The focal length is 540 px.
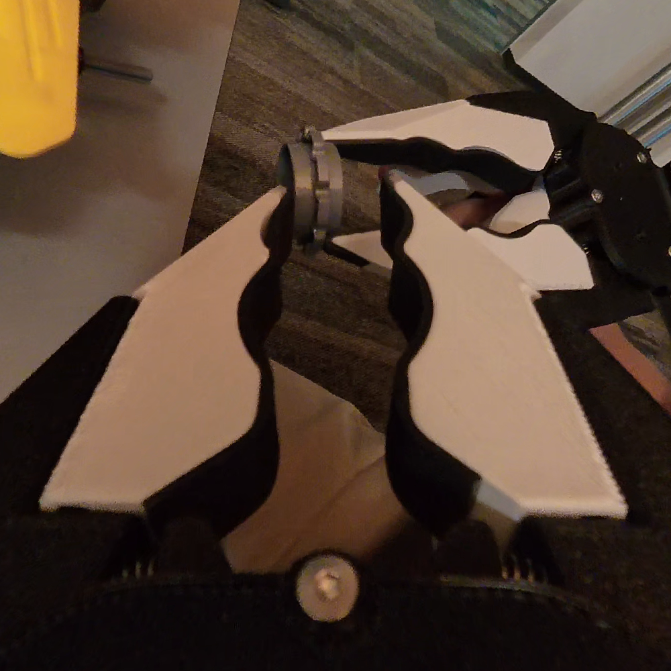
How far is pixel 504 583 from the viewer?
0.189 feet

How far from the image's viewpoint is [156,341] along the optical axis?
87 mm

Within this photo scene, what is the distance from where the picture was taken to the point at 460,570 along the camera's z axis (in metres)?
0.06

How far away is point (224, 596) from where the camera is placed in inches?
2.23

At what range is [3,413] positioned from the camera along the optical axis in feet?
0.26

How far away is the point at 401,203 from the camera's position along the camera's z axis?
0.12 metres

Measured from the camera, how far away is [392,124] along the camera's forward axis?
0.585 ft

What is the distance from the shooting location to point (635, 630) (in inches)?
2.29

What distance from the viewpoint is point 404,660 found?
53mm
